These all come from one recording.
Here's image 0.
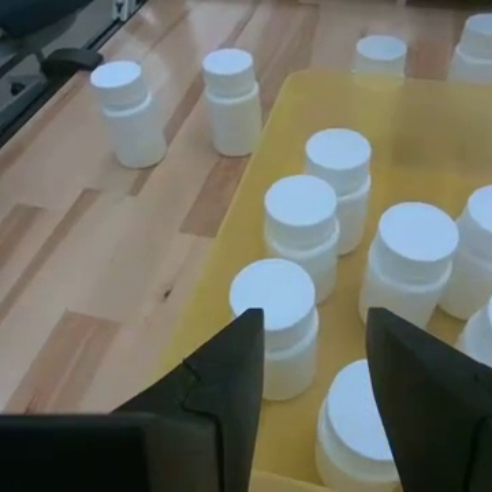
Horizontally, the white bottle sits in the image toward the left.
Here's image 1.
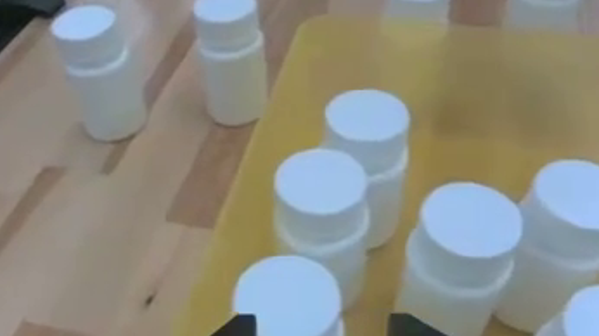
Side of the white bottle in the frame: left.
